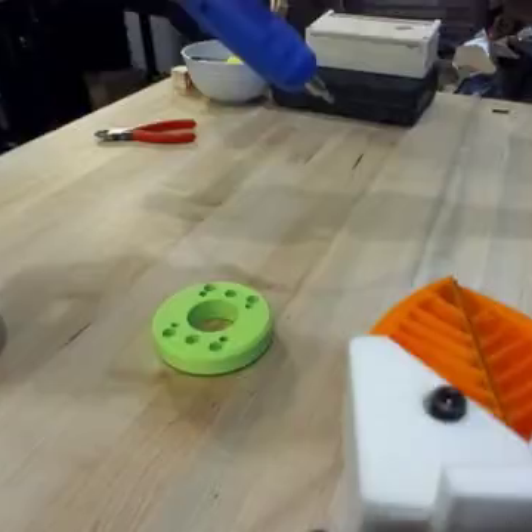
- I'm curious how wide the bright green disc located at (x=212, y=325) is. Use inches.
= 3.4
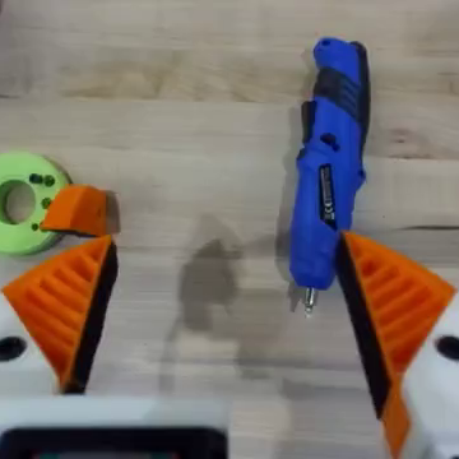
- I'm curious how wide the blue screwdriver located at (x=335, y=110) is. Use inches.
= 2.0
